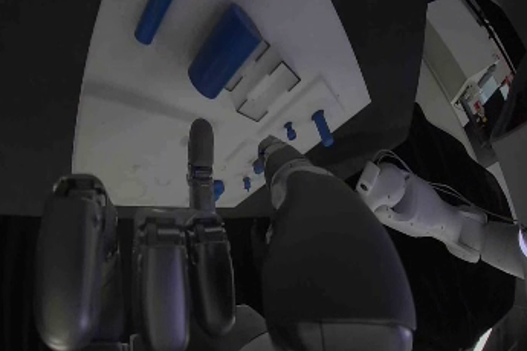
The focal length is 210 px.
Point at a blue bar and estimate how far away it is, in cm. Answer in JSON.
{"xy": [232, 37], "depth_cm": 12.7}
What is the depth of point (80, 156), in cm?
20.4
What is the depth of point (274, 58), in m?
0.172
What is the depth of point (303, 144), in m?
0.355
